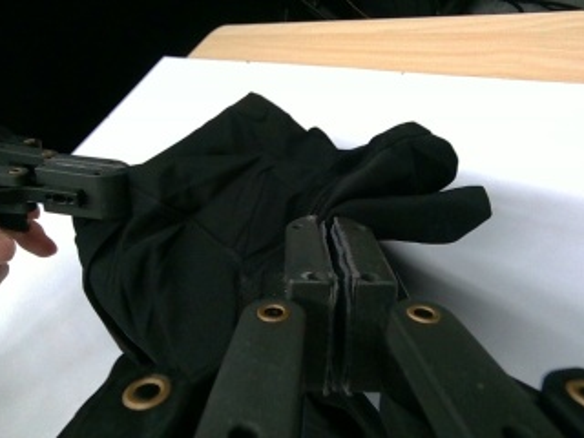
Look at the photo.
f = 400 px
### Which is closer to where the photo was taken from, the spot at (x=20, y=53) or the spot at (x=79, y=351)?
spot at (x=79, y=351)

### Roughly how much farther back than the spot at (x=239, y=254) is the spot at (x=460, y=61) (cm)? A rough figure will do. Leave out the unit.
16

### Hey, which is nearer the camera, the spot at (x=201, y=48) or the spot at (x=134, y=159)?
spot at (x=134, y=159)

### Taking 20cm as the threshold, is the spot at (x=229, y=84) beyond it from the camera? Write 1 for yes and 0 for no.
1

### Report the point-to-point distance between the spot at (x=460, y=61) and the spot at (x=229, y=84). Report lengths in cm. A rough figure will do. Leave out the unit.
24

